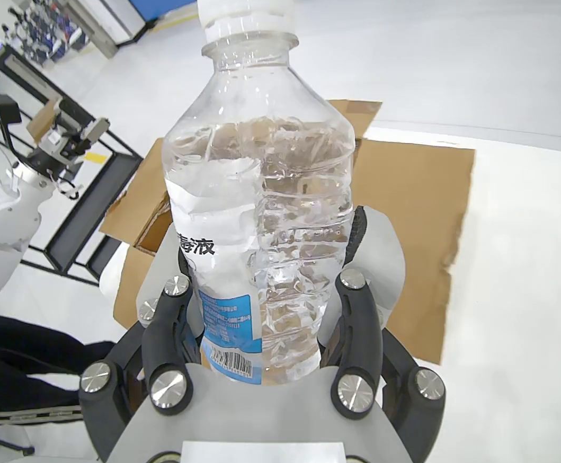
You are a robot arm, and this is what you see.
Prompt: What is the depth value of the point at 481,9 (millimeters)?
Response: 1336 mm or so.

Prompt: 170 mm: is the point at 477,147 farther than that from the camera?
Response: Yep.

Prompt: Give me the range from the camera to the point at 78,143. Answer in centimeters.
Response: Maybe 44 cm.

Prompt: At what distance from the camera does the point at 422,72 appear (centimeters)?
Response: Somewhere near 132 cm.

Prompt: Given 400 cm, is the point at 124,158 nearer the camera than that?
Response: Yep.

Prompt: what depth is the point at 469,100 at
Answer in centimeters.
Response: About 115 cm from the camera.

